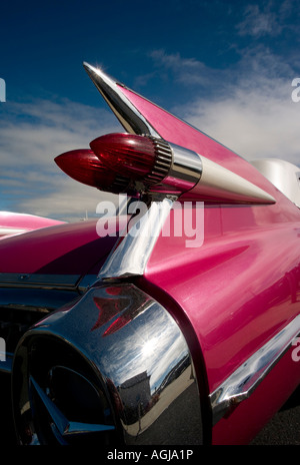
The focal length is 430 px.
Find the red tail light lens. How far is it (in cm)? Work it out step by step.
Location: (134, 156)
Opposite edges: (90, 144), (170, 165)
Size in pixels = √((170 - 90)² + (165 - 144)²) = 83 px
Physical size ≈ 17.0 cm
Depth = focal length × physical size / size in pixels = 430 × 17.0 / 83 = 88.1 cm
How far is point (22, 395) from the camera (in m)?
0.906
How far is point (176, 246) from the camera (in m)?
1.013
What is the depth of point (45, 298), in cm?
114.8
